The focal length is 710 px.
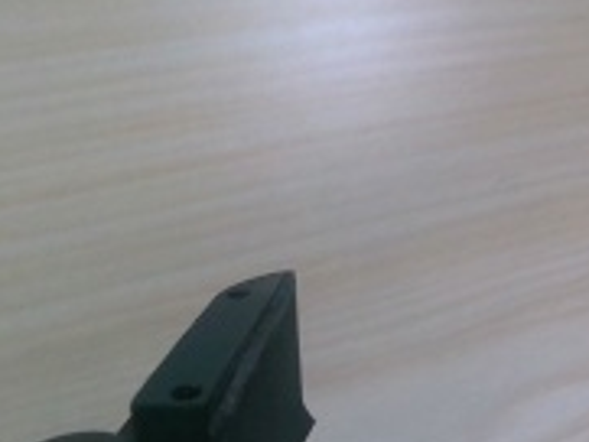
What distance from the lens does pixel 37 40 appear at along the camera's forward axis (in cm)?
21.2

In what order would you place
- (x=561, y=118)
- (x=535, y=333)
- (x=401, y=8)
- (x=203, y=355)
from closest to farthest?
(x=203, y=355) → (x=535, y=333) → (x=561, y=118) → (x=401, y=8)

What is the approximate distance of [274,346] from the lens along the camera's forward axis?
0.087m

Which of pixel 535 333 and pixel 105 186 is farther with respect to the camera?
pixel 105 186

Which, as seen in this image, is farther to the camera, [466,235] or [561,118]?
[561,118]

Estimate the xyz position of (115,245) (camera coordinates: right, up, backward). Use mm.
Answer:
(-39, -6, -169)

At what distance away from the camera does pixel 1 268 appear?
164mm

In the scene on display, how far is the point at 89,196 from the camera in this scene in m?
0.177

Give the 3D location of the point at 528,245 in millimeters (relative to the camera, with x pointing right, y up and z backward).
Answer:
(59, -6, -172)

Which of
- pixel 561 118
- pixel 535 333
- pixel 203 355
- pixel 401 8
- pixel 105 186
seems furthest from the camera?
pixel 401 8

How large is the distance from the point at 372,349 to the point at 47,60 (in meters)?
0.122

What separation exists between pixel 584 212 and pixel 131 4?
145 mm

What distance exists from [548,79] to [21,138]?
14.9cm

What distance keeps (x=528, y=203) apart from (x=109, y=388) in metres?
0.111

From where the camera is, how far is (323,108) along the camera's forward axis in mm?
201

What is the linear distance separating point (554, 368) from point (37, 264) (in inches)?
4.59

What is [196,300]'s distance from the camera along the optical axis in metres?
0.160

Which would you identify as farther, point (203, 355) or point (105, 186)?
point (105, 186)

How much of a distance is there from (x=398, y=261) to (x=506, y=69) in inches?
3.35

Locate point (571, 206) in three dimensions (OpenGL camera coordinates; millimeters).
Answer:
(74, 4, -181)

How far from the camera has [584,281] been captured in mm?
165

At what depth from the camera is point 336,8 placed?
0.758 ft

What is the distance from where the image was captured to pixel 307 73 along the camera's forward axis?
210mm
